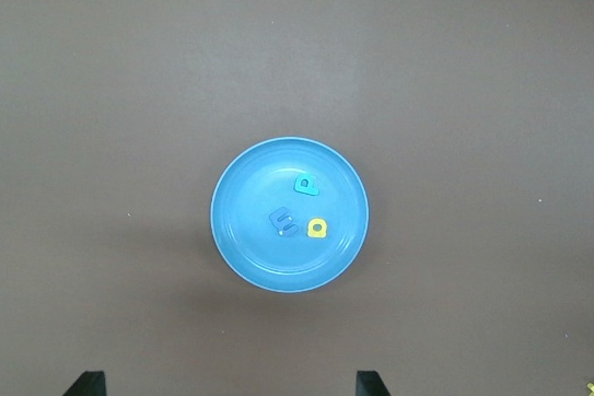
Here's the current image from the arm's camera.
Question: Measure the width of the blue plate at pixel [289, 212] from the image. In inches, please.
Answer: 7.7in

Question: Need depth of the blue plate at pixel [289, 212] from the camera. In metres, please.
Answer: 0.551m

